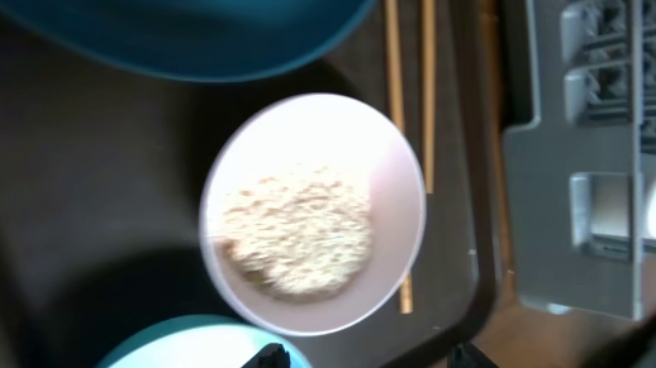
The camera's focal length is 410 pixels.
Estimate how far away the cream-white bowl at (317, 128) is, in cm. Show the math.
Actual size ≈ 11.9 cm
Opposite edges: (312, 94), (312, 334)
Size in pixels = 334 − 94 = 240 px
Distance from the camera = focal length × actual size / size in pixels = 410 × 11.9 / 240 = 20.3 cm
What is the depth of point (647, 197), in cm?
27.7
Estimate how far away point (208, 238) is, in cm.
17.2
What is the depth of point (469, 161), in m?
0.310
